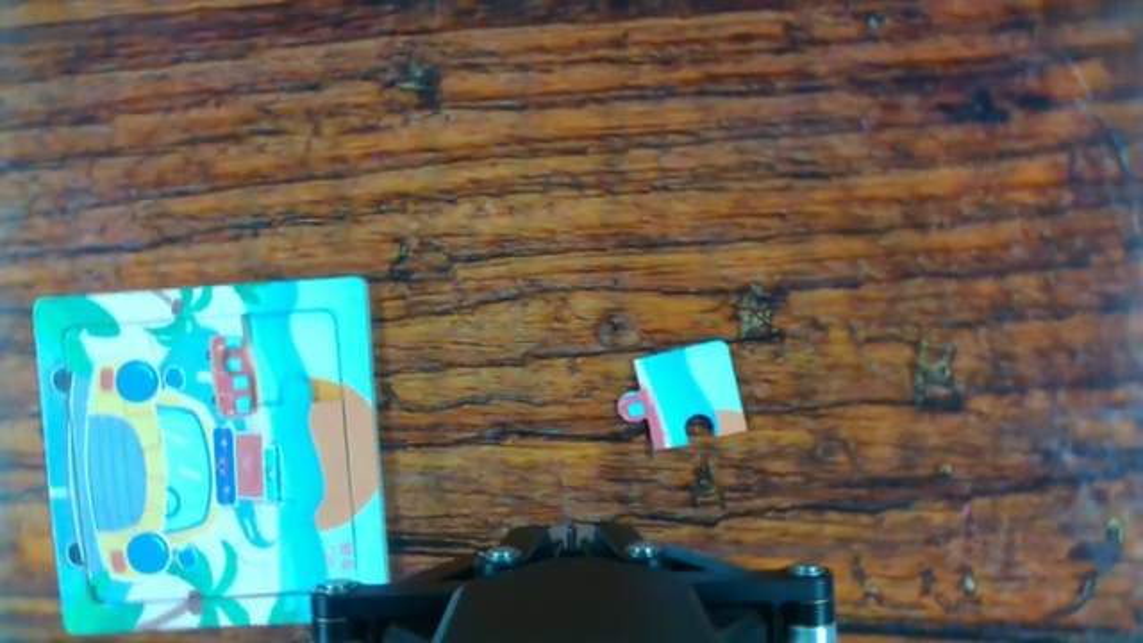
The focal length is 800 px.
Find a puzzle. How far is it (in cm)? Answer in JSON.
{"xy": [688, 384], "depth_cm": 34.5}
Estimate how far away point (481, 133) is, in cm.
34.9
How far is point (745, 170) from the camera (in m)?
0.34
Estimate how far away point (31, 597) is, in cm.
36.5
